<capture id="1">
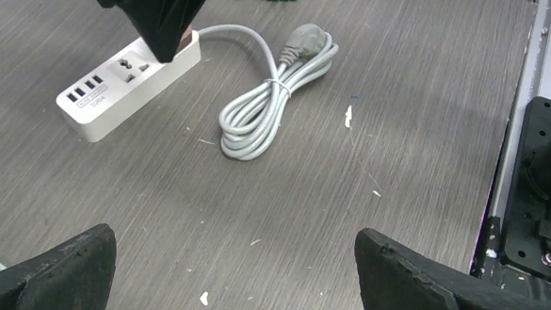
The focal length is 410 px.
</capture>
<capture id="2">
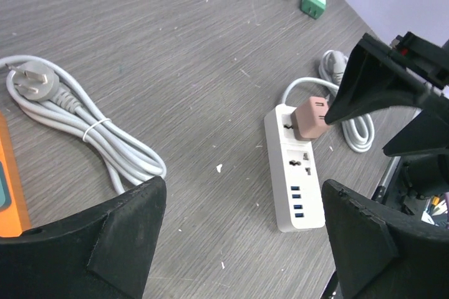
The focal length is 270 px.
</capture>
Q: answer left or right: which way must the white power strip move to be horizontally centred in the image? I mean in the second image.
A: Left
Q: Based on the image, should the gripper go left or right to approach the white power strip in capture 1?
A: Left
